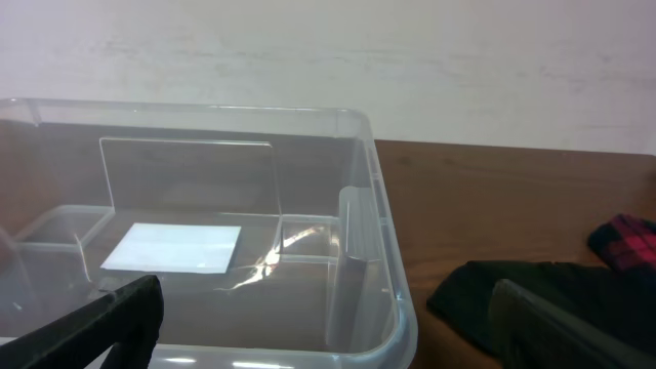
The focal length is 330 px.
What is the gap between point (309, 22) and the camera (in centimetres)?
53.3

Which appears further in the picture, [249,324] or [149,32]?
[149,32]

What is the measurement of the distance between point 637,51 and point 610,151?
174mm

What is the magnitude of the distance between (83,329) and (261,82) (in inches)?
22.03

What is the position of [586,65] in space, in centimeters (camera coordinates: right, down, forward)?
(43.3, -19.5, 54.5)

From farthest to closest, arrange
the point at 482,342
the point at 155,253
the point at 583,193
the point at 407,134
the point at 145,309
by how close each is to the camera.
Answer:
the point at 407,134
the point at 583,193
the point at 155,253
the point at 482,342
the point at 145,309

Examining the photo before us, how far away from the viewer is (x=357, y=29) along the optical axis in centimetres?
53.6

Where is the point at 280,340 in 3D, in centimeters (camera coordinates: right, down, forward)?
(-3.7, 12.9, 27.1)

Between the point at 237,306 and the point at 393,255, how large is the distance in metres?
0.181

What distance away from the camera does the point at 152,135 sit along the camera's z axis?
1.210 ft

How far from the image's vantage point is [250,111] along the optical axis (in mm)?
360

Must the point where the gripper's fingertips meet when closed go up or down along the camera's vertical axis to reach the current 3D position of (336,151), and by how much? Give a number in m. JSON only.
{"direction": "up", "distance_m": 0.071}

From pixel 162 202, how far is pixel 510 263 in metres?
0.393

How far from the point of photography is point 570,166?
1.847 ft

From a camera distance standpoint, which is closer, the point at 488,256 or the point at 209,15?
the point at 488,256

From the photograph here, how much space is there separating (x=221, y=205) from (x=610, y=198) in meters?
0.544

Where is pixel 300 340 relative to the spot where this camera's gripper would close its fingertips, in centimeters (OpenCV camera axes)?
(-2.0, 9.4, 17.7)

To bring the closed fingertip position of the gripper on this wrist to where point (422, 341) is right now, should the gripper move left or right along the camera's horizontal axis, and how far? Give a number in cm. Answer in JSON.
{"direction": "right", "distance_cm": 8.1}

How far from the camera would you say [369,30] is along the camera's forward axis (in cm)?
53.5

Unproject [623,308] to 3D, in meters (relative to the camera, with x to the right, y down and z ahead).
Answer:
(0.270, 0.113, 0.298)

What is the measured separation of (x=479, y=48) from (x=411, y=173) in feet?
0.780

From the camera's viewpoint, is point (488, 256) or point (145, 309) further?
point (488, 256)

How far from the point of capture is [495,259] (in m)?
0.363

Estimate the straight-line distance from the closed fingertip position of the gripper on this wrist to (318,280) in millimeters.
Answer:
242

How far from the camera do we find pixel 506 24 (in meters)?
0.523

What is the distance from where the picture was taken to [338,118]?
37.2 centimetres

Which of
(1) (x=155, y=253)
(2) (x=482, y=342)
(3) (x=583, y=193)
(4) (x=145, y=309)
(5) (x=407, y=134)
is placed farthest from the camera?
(5) (x=407, y=134)
